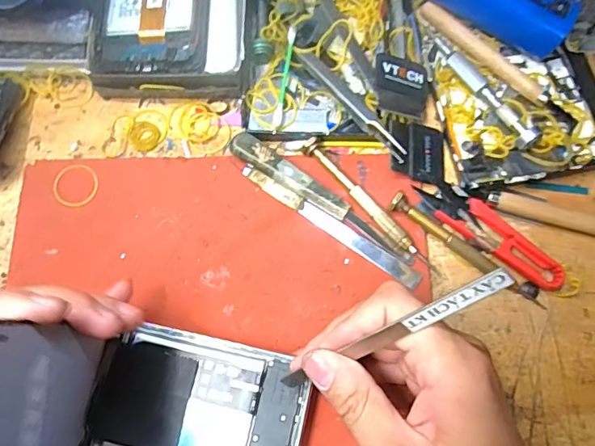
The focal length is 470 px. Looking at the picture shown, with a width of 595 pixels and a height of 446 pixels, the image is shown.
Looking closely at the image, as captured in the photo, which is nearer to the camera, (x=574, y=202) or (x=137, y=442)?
(x=137, y=442)

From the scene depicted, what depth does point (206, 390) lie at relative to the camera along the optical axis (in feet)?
0.834

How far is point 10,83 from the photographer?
0.312m

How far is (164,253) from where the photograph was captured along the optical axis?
28.9 cm

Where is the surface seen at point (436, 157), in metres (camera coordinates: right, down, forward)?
(0.090, -0.042, 0.306)

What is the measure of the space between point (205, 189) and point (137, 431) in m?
0.145

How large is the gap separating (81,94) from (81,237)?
0.102 m

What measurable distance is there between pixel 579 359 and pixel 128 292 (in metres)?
0.260

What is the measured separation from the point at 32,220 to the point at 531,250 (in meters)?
0.308

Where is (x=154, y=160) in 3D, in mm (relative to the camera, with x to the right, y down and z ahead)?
(-93, -40, 305)

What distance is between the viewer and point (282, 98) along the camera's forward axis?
31.0cm

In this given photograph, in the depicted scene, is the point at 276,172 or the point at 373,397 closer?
the point at 373,397

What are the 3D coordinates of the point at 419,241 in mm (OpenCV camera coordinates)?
(76, 11, 295)

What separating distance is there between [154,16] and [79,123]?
0.086 m

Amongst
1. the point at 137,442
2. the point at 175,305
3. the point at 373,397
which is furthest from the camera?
the point at 175,305

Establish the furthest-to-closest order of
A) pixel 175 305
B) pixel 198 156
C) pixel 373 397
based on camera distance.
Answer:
pixel 198 156 → pixel 175 305 → pixel 373 397

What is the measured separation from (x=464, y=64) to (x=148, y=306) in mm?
256

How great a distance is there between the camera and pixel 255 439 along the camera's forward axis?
0.246 meters

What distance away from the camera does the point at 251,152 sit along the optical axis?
0.962ft

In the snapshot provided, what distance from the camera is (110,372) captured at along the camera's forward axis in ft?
0.857

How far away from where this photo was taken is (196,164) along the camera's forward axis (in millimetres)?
307

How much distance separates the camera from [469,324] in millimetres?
284

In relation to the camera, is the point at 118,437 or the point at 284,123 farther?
the point at 284,123
